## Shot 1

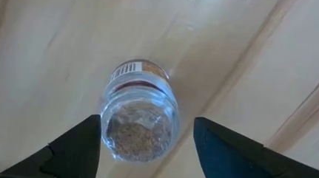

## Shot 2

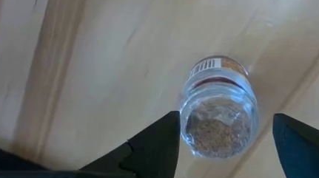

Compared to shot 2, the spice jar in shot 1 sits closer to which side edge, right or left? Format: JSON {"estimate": "left"}
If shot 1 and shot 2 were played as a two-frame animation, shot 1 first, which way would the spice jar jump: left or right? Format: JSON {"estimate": "right"}
